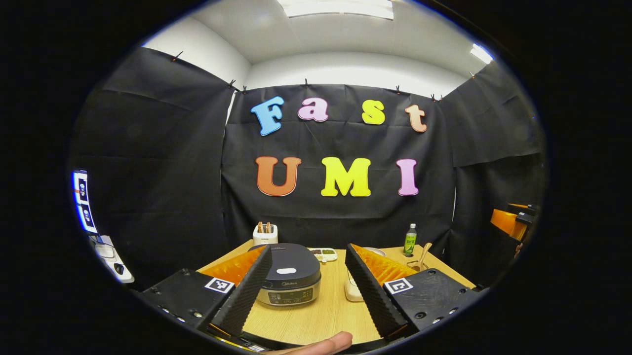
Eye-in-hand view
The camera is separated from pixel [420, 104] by 936 mm.
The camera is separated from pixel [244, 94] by 1031 mm.
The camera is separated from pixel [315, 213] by 959 mm.
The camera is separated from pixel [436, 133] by 884 mm.
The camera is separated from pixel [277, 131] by 1003 mm.
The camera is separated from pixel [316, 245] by 941 mm.
